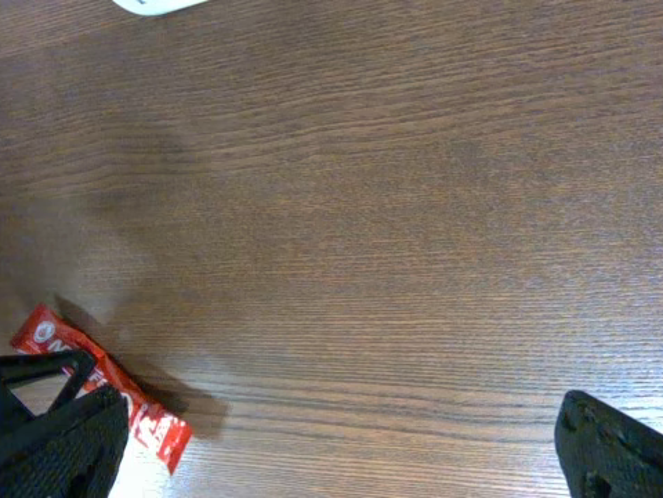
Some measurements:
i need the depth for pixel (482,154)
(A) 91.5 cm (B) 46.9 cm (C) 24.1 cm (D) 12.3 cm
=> C
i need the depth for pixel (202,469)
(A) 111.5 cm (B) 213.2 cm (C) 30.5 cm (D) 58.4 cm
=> C
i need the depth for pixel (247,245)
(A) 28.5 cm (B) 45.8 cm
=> A
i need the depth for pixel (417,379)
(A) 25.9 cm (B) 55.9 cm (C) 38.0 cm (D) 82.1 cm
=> A
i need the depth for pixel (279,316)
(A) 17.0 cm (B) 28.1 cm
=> B
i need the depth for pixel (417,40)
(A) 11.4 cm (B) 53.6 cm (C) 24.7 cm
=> C
